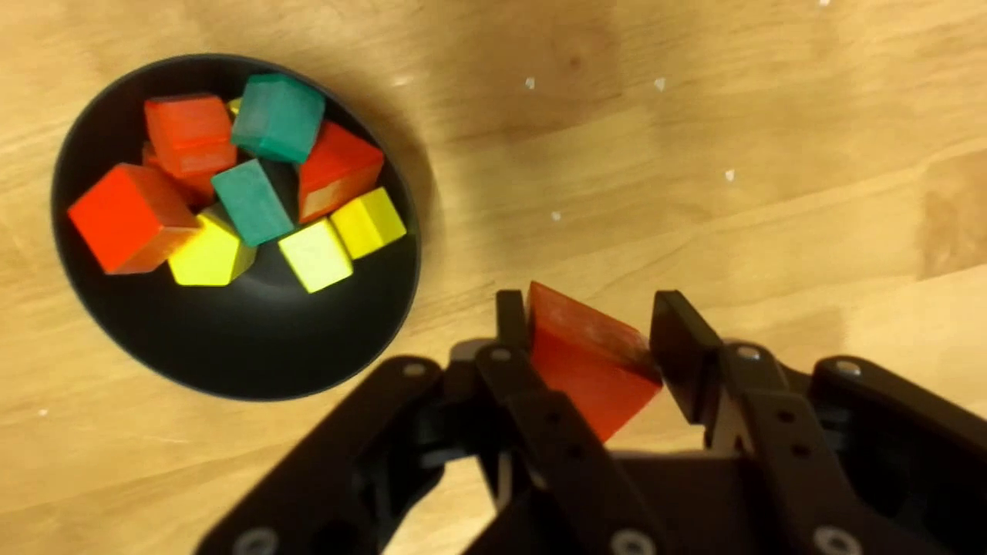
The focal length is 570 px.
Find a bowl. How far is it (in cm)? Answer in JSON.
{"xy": [251, 340], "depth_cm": 33.3}
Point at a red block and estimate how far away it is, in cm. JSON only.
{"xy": [135, 222], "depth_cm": 25.9}
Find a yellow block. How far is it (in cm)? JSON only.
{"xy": [368, 224], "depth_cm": 29.3}
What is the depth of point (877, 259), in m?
0.357
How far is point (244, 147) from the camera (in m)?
0.270
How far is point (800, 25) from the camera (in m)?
0.307
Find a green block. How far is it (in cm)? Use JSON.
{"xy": [282, 106], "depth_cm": 25.1}
